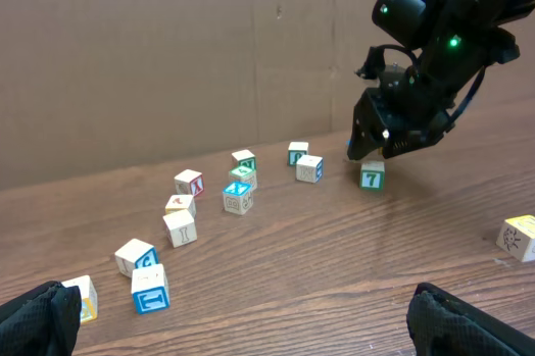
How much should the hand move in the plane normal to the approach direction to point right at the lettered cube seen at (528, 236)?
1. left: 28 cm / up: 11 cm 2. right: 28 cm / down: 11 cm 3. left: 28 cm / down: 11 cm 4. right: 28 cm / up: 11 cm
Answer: 2. right: 28 cm / down: 11 cm
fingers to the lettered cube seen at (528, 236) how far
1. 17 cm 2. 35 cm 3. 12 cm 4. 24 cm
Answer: 2. 35 cm
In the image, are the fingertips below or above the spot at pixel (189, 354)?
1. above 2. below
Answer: 1. above
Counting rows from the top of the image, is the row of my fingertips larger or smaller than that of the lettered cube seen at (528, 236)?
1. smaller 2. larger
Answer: 2. larger
